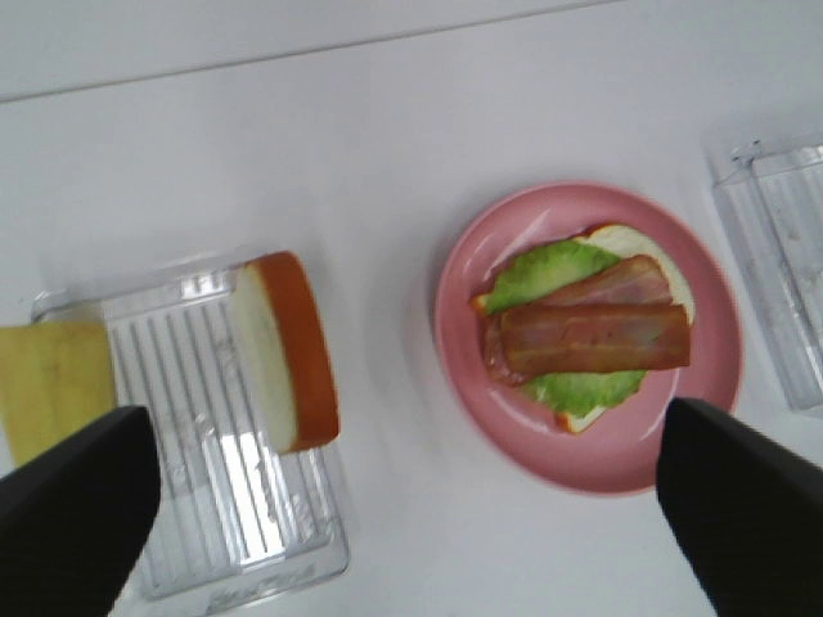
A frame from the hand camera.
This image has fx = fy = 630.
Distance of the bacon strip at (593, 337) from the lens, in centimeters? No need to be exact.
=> 41 cm from the camera.
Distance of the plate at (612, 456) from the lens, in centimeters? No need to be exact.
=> 42 cm from the camera.
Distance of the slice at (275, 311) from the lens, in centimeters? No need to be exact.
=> 29 cm from the camera.
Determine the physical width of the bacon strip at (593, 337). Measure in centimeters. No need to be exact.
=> Just about 4 cm.
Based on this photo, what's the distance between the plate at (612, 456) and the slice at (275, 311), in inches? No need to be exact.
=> About 10 in apart.
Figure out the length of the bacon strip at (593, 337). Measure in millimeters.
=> Looks like 127 mm.
